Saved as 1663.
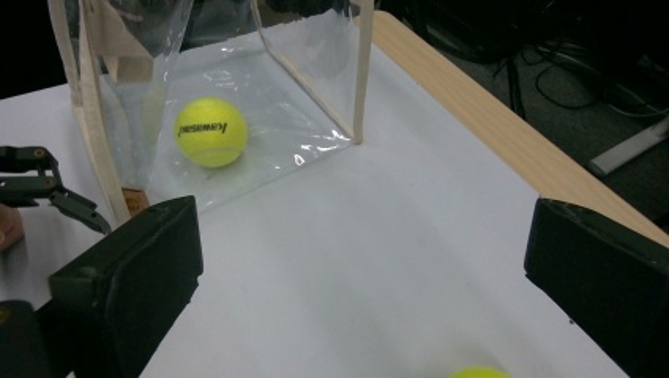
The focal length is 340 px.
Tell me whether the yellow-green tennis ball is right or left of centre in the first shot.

Left

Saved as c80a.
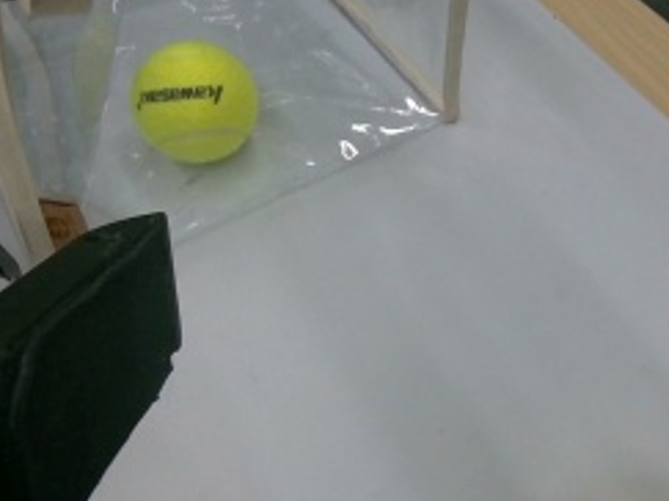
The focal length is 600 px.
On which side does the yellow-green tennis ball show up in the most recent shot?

Left

